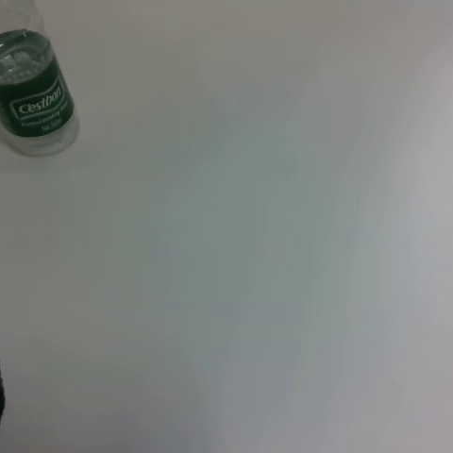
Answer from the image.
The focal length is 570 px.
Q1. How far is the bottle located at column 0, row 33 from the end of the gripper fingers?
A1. 315 millimetres

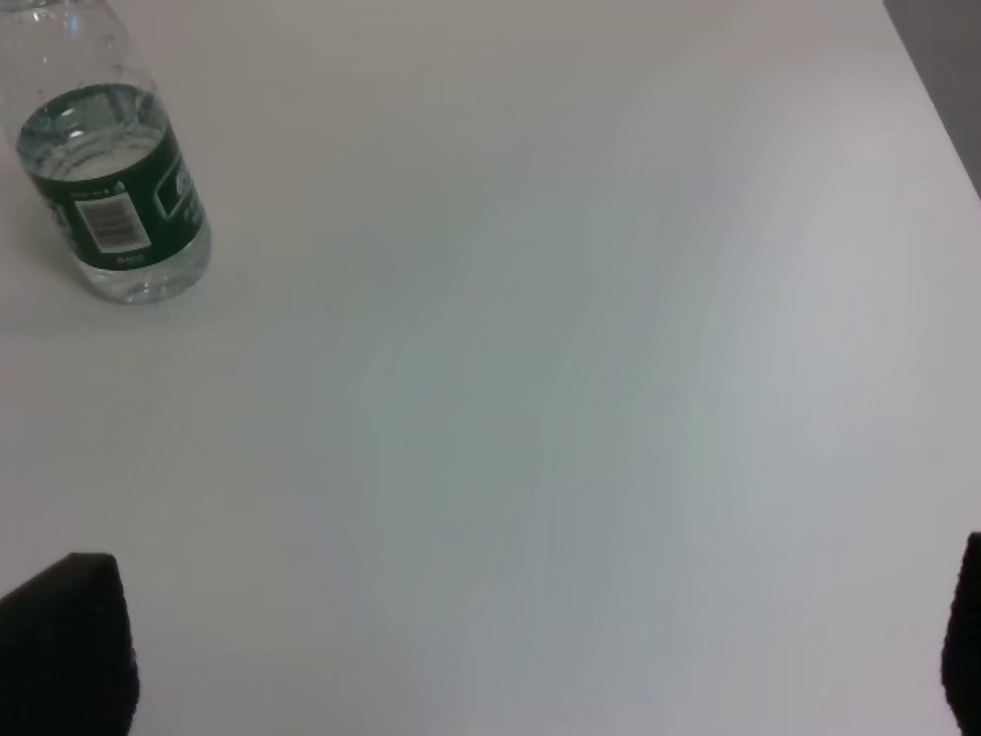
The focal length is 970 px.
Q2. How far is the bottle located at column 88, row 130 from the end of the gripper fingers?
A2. 321 millimetres

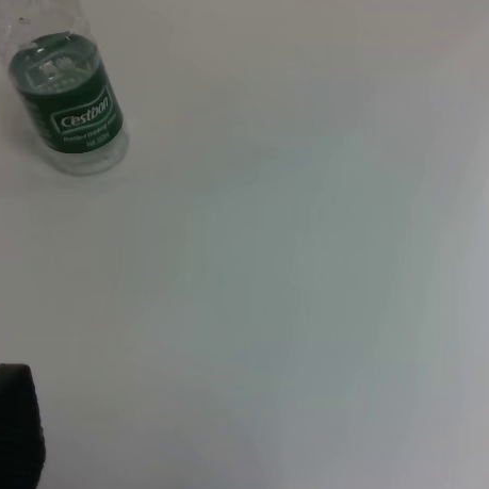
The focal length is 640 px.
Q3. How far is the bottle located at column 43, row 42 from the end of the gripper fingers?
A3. 315 millimetres

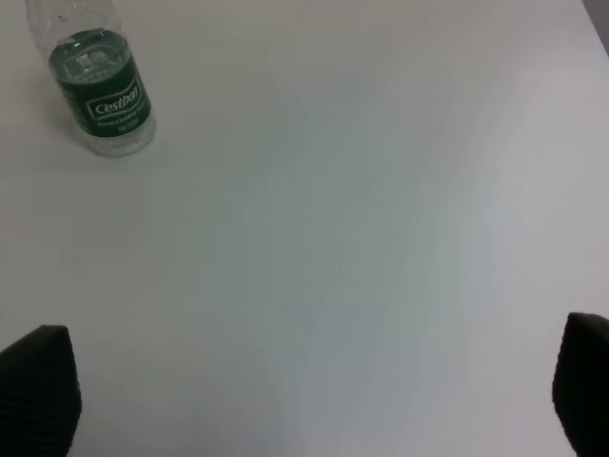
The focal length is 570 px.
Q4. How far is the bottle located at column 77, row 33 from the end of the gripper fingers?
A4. 315 millimetres

